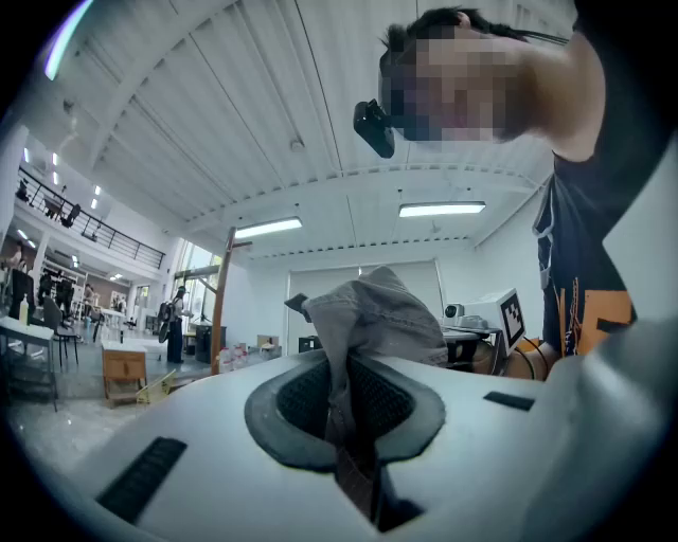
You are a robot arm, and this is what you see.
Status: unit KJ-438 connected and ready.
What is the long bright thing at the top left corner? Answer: It looks like a ceiling light.
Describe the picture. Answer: A fisheye view from a gripper shows grey fabric between dark gripper fingers, with a person leaning in at the upper right and a large white room with a balcony behind.
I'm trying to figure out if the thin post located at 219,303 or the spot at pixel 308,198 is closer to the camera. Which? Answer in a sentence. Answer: It looks like the thin post located at 219,303 is nearer.
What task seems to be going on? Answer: A gripper seems to be handling a piece of grey fabric.
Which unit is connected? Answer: KJ-438
